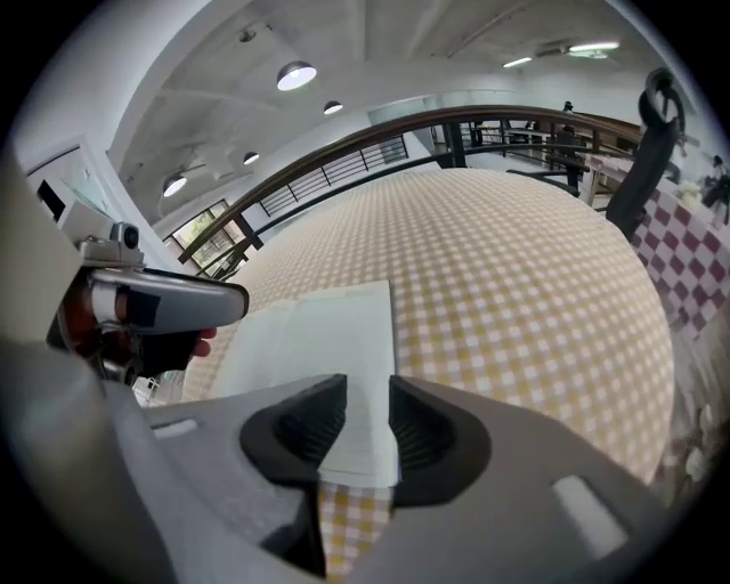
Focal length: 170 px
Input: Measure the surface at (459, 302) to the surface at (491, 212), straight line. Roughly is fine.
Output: roughly 21 centimeters
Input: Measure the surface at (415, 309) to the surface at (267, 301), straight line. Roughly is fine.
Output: roughly 28 centimeters
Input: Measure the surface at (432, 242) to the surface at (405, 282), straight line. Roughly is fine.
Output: roughly 9 centimeters
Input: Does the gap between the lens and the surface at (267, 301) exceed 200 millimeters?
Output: Yes.
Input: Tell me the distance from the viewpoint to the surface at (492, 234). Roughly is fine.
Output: That's 22 centimeters.
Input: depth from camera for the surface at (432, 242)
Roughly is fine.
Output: It's 25 centimeters away.
